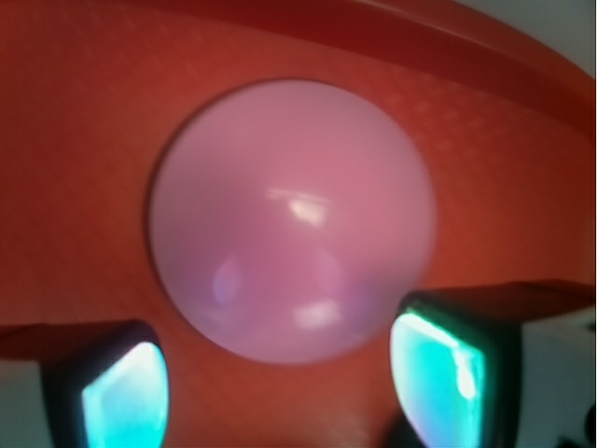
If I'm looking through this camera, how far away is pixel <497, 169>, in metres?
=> 0.116 m
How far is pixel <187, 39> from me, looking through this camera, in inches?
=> 3.9 in
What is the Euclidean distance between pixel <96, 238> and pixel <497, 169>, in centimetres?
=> 15.0 cm
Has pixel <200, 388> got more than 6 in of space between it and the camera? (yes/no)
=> no
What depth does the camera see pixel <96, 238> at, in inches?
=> 4.0 in
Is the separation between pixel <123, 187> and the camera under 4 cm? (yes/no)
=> no
